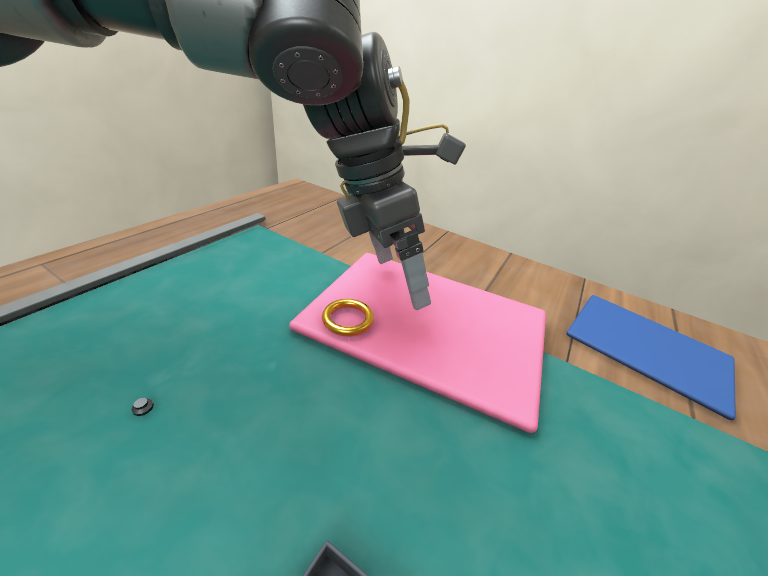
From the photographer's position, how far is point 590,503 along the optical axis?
26.7cm

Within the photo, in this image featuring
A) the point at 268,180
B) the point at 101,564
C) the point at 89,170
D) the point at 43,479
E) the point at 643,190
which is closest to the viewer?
the point at 101,564

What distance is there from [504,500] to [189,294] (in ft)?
1.348

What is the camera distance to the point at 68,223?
4.440 feet

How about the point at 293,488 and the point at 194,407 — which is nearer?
the point at 293,488

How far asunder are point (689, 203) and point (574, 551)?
131.2cm

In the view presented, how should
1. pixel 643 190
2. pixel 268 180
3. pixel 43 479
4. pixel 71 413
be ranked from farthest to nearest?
pixel 268 180
pixel 643 190
pixel 71 413
pixel 43 479

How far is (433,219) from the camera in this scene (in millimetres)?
1628

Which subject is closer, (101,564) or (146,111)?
(101,564)

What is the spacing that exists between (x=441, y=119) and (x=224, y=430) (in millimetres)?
1437

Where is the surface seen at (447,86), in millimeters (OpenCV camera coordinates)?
(254, -806, 1324)

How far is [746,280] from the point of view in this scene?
1109 millimetres

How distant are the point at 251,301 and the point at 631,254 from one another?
1387mm

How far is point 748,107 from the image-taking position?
0.937 meters

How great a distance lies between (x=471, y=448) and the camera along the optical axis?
0.966ft

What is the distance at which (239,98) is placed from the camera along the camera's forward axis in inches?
69.30

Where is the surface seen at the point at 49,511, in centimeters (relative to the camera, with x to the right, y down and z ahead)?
(-22.9, 15.3, 22.6)

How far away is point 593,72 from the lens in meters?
1.076

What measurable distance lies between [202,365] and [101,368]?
3.58 inches

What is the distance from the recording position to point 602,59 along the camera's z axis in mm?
1051

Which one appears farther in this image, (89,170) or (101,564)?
(89,170)

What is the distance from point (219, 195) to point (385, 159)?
187.2 centimetres

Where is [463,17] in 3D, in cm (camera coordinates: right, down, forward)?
(28.6, -97.5, 119.4)
